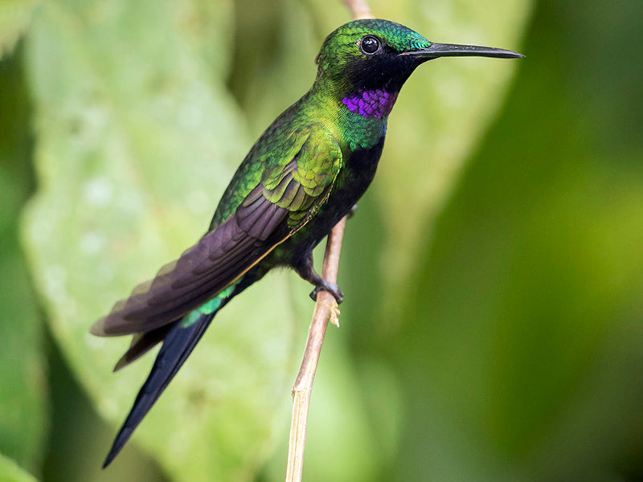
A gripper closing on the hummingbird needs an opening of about 3.4cm.
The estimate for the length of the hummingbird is 11.3cm.
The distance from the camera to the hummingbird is 24.2cm.
